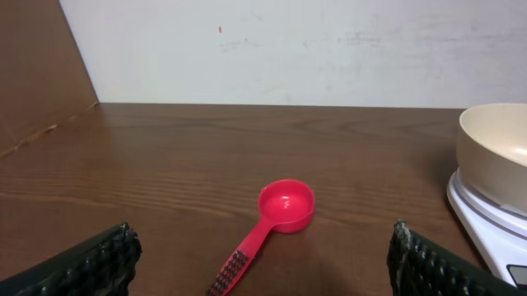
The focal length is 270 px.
- my fingertips and the white scale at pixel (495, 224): how far apart?
1: 0.293 m
2: 1.108 m
3: 0.570 m
- 1
